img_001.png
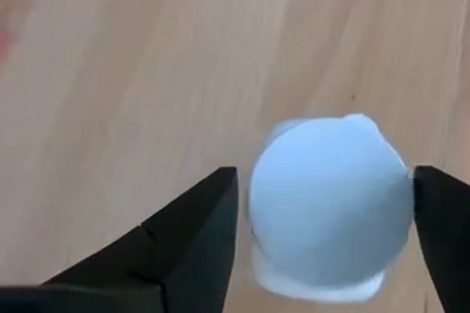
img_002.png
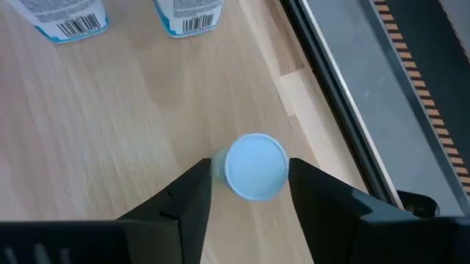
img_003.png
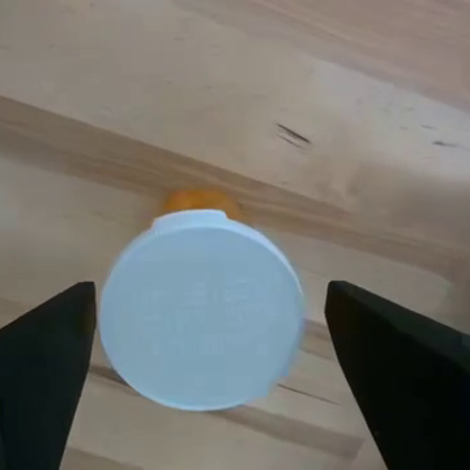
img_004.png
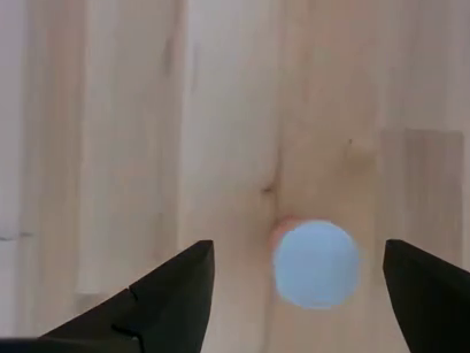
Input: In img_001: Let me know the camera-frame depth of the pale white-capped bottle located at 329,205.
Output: Roughly 10.3 cm from the viewpoint.
